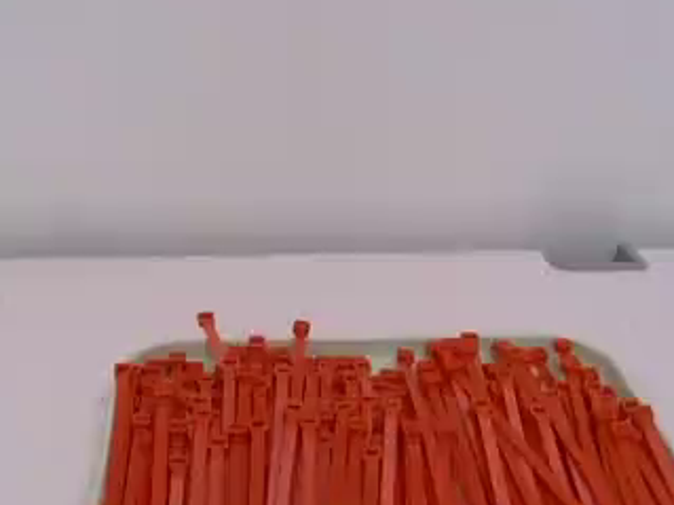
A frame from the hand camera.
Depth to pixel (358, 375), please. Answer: 42.6cm
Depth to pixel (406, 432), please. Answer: 38.0cm
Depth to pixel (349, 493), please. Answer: 34.4cm
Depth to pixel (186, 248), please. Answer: 58.2cm
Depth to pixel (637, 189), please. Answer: 60.6cm
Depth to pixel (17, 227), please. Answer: 55.9cm
